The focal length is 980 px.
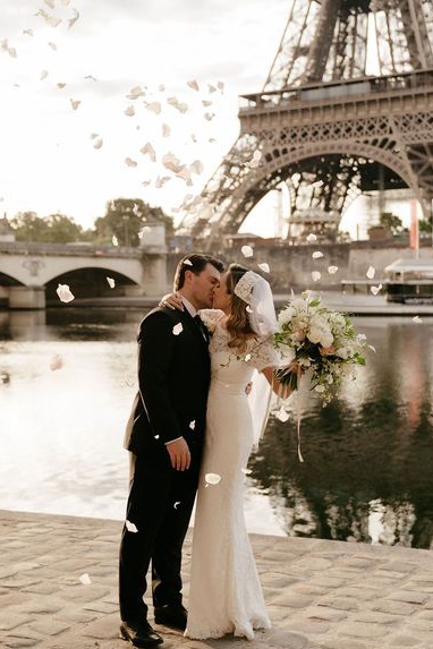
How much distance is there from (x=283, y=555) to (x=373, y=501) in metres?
3.90

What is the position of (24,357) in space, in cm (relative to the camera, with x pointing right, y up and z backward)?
(-547, -94, -2792)

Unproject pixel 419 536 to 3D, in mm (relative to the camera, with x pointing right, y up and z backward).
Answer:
(1854, -1931, -8947)

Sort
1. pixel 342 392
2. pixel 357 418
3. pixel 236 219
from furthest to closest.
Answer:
pixel 236 219 > pixel 342 392 > pixel 357 418

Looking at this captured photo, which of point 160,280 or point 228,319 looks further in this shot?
point 160,280

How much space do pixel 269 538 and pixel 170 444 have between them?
2524 mm

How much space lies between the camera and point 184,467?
4.77 meters

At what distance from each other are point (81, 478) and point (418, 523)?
3.98 metres

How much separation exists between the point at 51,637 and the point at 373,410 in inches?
499

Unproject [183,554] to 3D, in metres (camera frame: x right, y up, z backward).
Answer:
(-0.23, -1.55, -6.61)

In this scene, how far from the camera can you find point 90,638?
188 inches

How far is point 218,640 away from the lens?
4805 mm

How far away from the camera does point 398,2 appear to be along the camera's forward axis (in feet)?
215

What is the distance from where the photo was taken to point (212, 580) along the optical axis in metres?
4.87

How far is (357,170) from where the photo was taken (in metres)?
75.4

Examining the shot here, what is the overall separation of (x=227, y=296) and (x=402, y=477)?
7.12m

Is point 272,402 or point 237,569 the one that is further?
point 272,402

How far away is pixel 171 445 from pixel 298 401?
79cm

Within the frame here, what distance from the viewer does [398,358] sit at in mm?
26717

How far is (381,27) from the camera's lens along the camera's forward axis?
219 ft

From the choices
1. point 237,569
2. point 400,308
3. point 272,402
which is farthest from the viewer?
point 400,308

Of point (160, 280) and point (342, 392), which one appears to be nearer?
point (342, 392)

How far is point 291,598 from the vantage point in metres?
5.54
